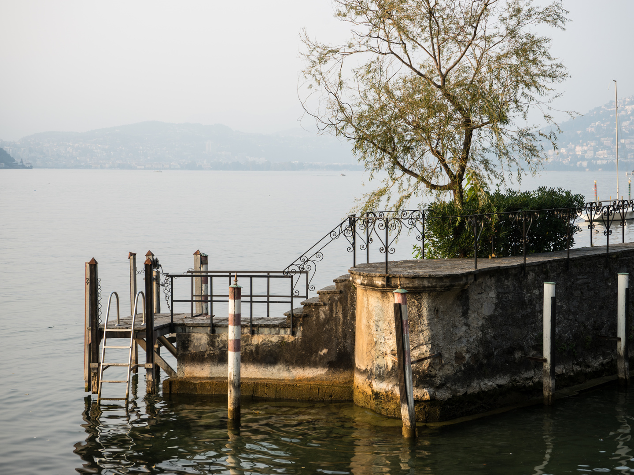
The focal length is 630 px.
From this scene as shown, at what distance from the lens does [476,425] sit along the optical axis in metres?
10.0

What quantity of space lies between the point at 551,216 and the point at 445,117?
322 centimetres

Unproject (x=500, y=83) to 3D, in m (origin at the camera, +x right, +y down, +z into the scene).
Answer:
(4.17, -3.50, 14.24)

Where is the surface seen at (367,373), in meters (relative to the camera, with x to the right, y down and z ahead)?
(0.85, 2.29, 10.58)

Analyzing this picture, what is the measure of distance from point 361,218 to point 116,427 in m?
5.81

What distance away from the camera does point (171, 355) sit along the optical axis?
53.2 ft

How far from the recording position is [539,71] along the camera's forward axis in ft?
47.2

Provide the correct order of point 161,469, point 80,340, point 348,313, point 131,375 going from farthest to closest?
point 80,340
point 131,375
point 348,313
point 161,469

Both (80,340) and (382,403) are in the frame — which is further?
(80,340)

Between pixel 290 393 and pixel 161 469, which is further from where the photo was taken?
pixel 290 393

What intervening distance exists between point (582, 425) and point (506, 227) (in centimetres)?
413

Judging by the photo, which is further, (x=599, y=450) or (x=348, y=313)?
(x=348, y=313)

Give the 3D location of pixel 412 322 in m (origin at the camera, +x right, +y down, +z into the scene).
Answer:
(1.51, 1.34, 9.93)

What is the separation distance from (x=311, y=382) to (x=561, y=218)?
252 inches

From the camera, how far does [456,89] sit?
14287 mm

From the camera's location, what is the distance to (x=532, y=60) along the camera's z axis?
14271mm

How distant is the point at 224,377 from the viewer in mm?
11860

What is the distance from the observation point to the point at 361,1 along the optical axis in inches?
584

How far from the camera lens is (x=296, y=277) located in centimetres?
2825

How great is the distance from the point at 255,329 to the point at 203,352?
1122 millimetres

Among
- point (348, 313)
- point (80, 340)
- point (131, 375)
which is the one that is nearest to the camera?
point (348, 313)

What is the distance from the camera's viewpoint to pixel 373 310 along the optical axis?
10309mm

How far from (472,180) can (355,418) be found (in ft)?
20.3
